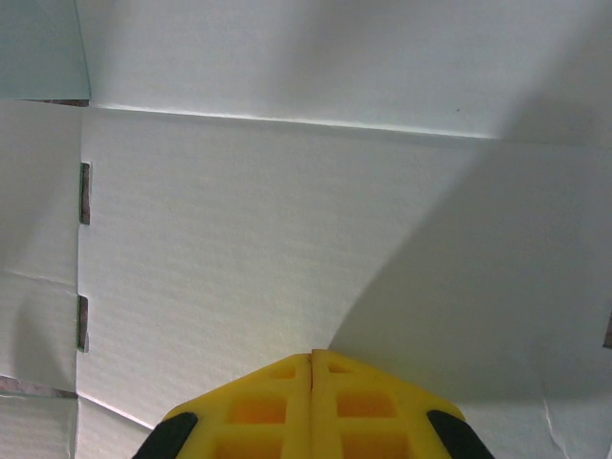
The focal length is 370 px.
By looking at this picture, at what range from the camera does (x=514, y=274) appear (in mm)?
76

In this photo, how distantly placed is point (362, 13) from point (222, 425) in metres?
0.087

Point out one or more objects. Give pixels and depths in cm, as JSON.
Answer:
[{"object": "box", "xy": [287, 220], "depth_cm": 9.5}]

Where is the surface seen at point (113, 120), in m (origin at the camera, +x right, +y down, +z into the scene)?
(-0.059, -0.033, 0.112)

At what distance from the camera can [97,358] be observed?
127 millimetres

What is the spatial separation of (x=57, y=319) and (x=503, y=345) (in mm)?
143

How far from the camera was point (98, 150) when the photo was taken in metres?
0.115

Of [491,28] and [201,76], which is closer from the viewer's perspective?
[491,28]

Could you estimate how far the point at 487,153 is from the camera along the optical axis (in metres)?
0.076

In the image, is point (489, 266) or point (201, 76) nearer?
point (489, 266)

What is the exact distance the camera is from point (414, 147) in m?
0.081

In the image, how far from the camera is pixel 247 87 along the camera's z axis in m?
0.095

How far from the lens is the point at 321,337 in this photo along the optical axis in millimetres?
94

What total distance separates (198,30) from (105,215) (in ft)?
0.208

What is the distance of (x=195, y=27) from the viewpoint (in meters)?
0.098

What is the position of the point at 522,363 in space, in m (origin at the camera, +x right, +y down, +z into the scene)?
(0.045, 0.028, 0.078)

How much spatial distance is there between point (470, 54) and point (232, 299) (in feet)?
0.269
